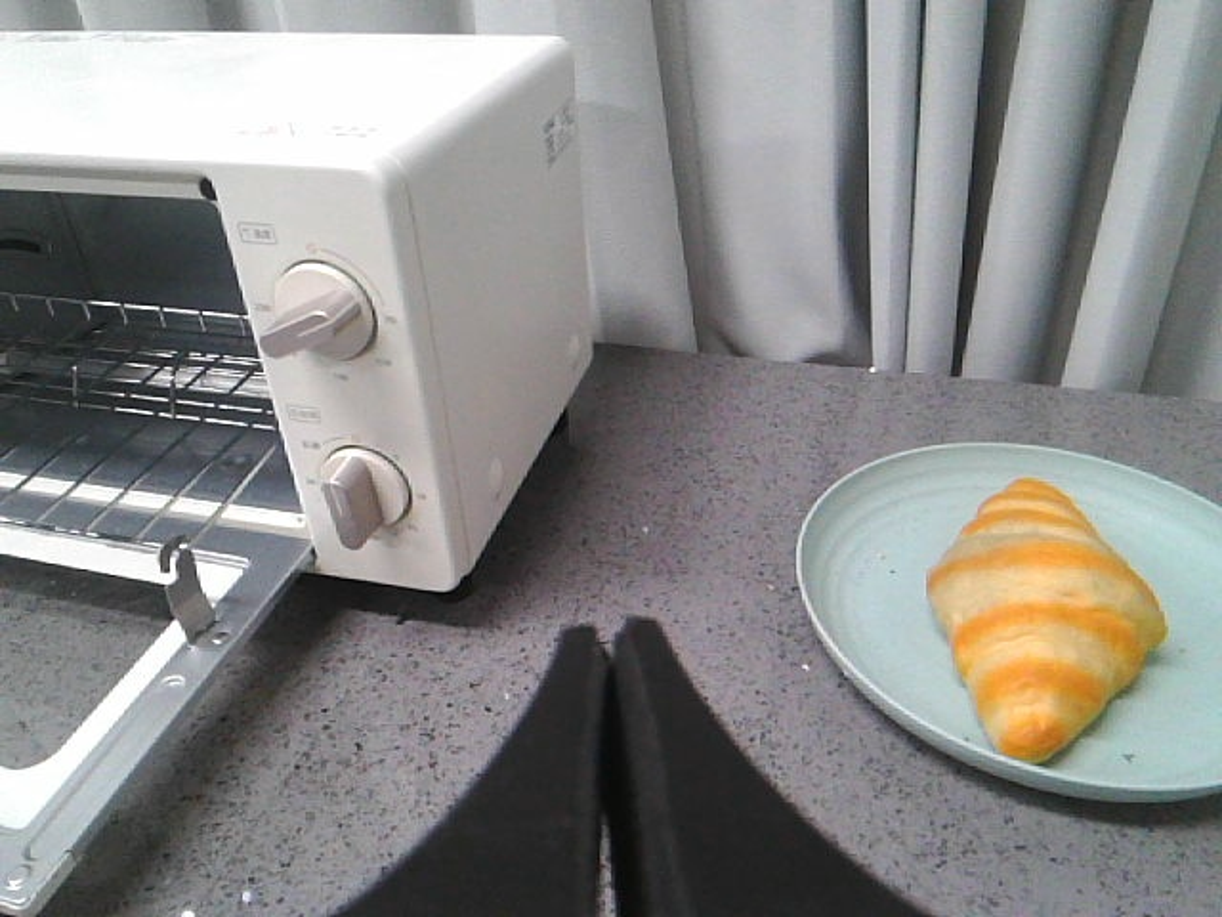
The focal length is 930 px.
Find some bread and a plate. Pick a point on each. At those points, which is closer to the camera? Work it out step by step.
Bread: at (1051, 621), depth ≈ 34.5 cm
Plate: at (884, 524), depth ≈ 45.7 cm
Compare the depths: 34.5 < 45.7
Answer: bread
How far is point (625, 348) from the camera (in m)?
0.641
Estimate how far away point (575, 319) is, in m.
0.514
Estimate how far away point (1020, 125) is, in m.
0.511
